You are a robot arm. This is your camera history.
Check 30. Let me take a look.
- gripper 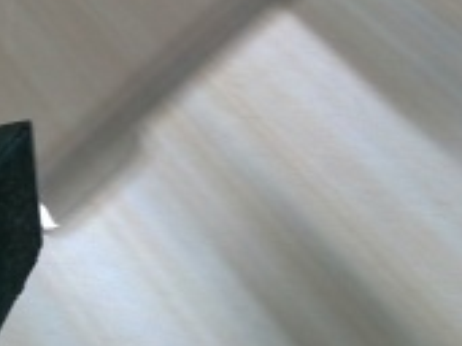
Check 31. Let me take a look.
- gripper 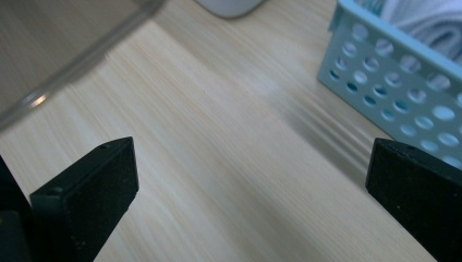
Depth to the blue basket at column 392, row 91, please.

142 mm.

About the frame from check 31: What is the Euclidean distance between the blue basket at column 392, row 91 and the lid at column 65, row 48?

283 mm.

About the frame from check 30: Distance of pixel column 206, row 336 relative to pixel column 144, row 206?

39 mm.

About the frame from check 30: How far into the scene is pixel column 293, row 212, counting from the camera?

162 mm.

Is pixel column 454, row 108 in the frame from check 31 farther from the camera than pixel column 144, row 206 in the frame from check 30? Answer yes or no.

No.

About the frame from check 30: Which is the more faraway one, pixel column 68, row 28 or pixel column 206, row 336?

Pixel column 68, row 28.

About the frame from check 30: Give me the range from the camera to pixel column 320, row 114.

166 mm.

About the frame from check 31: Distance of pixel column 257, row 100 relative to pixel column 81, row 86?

162 mm.

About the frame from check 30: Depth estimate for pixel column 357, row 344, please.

152 mm.

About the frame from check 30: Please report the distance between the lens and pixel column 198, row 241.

164 mm.

